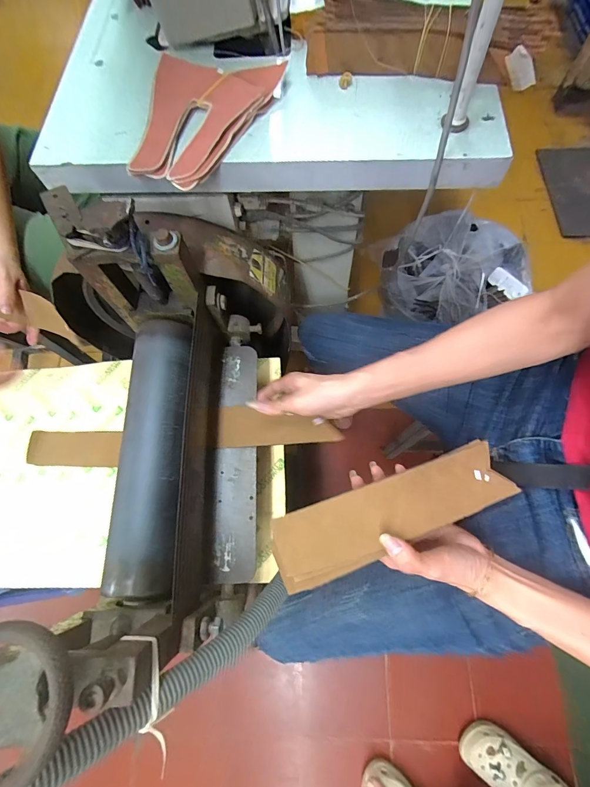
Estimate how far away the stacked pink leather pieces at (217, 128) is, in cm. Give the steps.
Opposite edges: (128, 170), (286, 61)
Actual size ≈ 21.9 cm
Size in pixels = √((286 - 128)² + (170 - 61)²) = 192 px
Focal length ≈ 350 px
Depth = focal length × actual size / size in pixels = 350 × 21.9 / 192 = 39.9 cm
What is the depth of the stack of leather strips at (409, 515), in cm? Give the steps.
Opposite edges: (278, 571), (512, 481)
Actual size ≈ 24.2 cm
Size in pixels = √((512 - 278)² + (571 - 481)²) = 251 px
Depth = focal length × actual size / size in pixels = 350 × 24.2 / 251 = 33.7 cm
